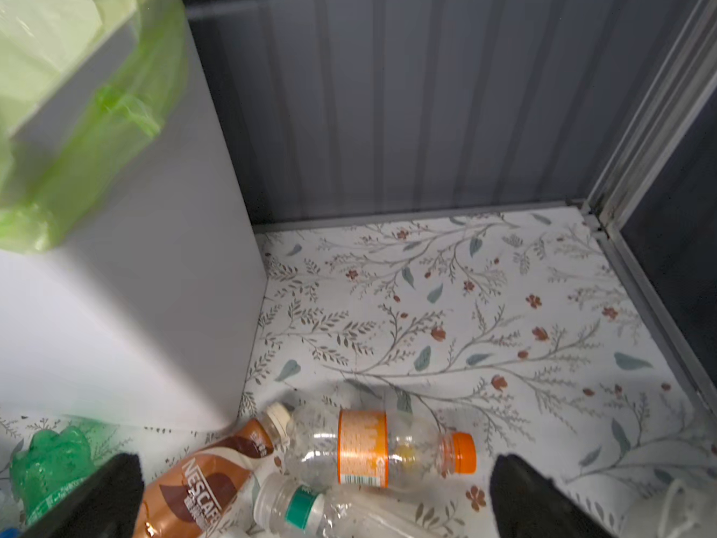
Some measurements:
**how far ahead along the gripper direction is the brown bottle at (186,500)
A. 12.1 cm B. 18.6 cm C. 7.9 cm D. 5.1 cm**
A

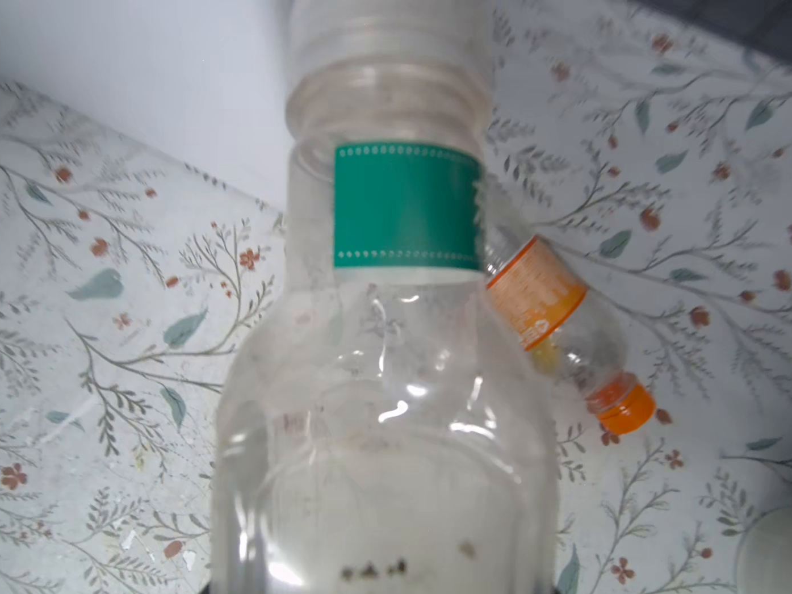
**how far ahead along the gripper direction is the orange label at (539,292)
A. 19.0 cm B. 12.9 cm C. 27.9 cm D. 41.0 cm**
B

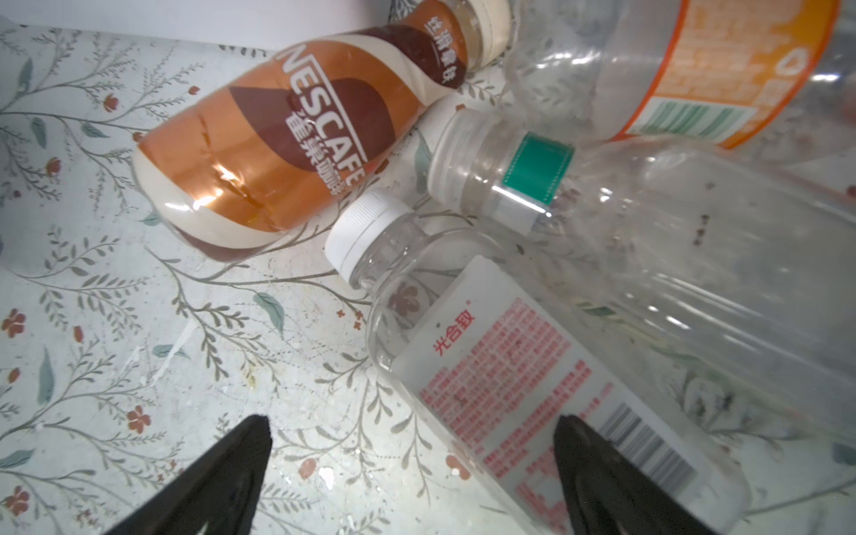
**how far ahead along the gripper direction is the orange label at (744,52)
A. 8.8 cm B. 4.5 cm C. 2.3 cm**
B

